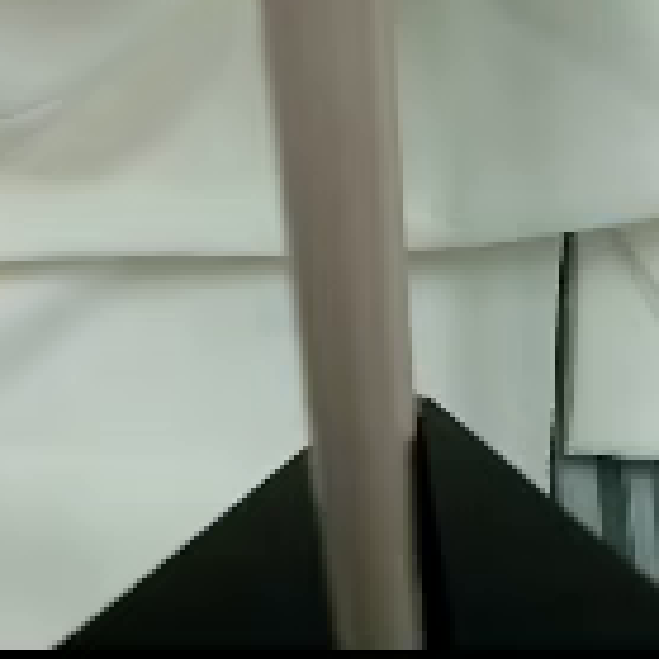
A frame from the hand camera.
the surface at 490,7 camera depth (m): 0.293
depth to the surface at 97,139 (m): 0.266
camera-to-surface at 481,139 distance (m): 0.293
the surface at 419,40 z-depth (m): 0.290
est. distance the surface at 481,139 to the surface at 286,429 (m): 0.090
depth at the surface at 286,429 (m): 0.277
